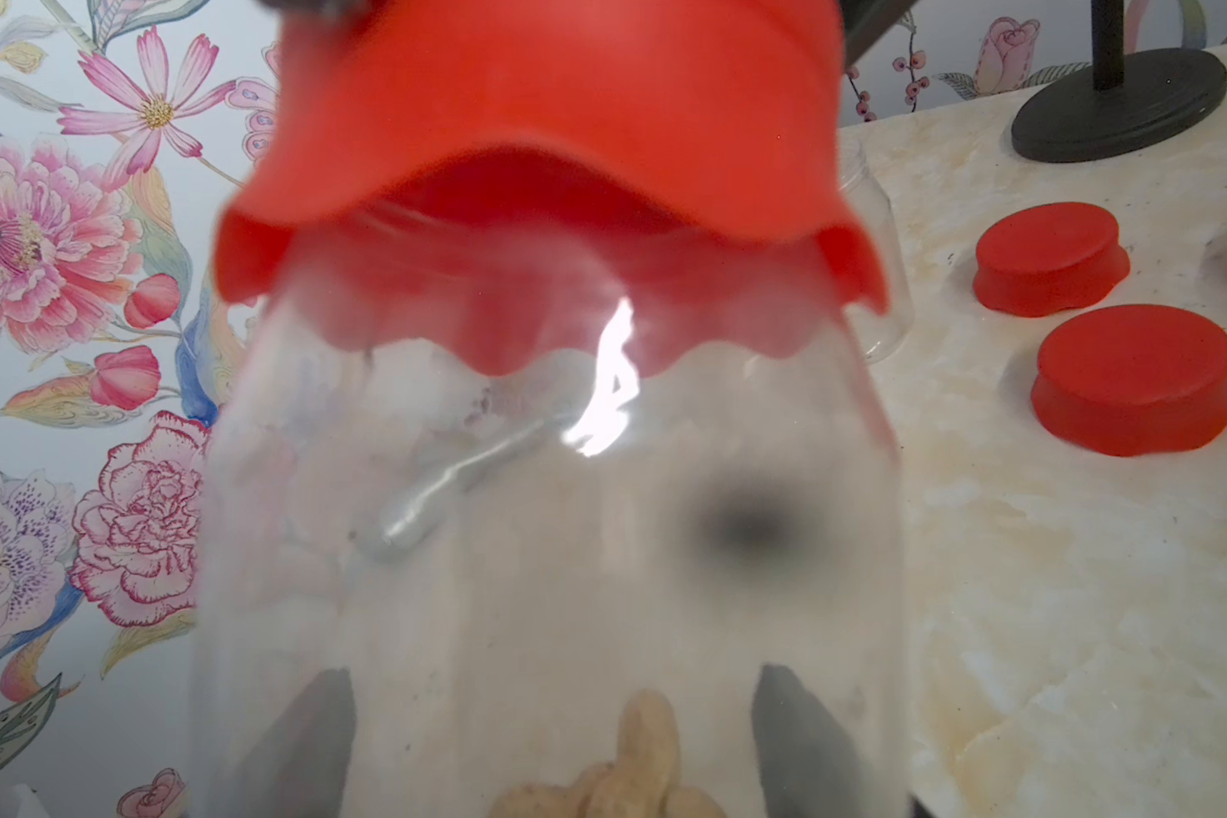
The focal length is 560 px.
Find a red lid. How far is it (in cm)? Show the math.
Pixel: (1135, 388)
Edges: (1127, 305), (1143, 453)
Apparent size = √((1143 − 1127)² + (453 − 305)²) = 149 px
True size ≈ 7.1 cm
Distance from the camera = focal length × true size / apparent size = 560 × 7.1 / 149 = 26.7 cm
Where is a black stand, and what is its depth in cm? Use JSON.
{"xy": [1141, 97], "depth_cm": 39.3}
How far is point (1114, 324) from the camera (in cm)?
27.9
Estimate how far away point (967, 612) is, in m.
0.252
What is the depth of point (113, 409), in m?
0.389
